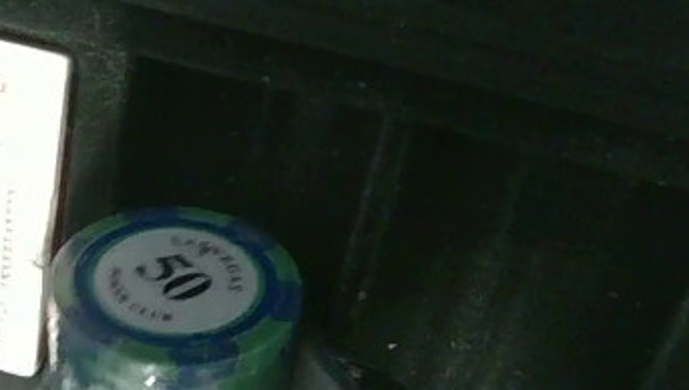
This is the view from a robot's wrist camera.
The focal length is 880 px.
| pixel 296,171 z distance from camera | 15.1 cm |
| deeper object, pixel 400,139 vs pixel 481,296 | pixel 481,296 |
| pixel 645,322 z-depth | 14.1 cm |
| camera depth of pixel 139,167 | 14.7 cm |
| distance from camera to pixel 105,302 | 12.6 cm |
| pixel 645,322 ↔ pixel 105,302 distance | 8.1 cm |
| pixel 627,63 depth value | 9.5 cm |
